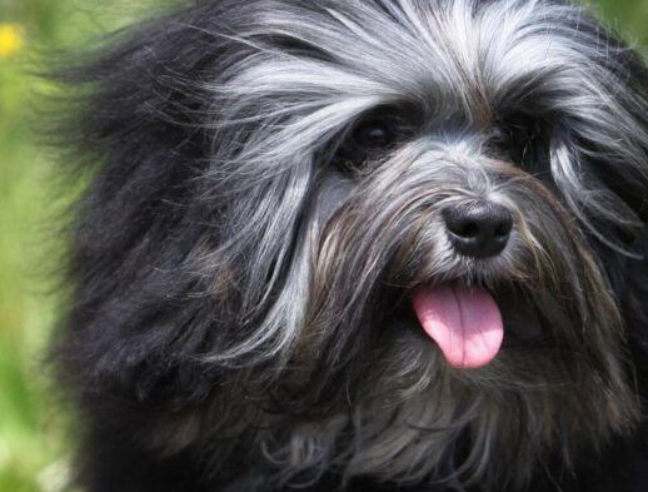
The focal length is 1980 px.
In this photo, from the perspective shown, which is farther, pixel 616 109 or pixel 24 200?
pixel 24 200

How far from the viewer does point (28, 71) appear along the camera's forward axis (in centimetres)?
350

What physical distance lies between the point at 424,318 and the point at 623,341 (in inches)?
13.6

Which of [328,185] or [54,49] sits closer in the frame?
[328,185]

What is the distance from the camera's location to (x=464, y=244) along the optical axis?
2.66 metres

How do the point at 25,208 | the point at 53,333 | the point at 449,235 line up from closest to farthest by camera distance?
the point at 449,235 → the point at 53,333 → the point at 25,208

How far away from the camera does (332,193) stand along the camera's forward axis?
280 cm

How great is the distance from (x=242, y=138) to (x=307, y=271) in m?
0.22

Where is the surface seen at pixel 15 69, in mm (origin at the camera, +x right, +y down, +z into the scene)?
(-605, -347, 3938)

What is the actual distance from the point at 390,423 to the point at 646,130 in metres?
0.58

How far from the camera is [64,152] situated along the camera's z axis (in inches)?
127

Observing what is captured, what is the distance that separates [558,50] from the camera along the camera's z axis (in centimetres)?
285

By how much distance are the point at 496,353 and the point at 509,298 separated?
0.26 feet

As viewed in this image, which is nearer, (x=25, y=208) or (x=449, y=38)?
(x=449, y=38)

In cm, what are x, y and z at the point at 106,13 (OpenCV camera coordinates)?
(-40, -43, 366)

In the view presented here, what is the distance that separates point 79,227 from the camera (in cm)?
305

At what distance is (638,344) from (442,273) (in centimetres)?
43

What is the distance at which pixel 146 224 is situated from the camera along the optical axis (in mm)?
2921

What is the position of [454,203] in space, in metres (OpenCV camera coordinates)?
(0.18, -0.06, 2.66)

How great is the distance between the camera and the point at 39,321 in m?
4.81

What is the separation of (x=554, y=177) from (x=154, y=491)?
82 cm

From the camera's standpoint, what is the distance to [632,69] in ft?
9.86

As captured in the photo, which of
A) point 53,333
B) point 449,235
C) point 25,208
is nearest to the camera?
point 449,235
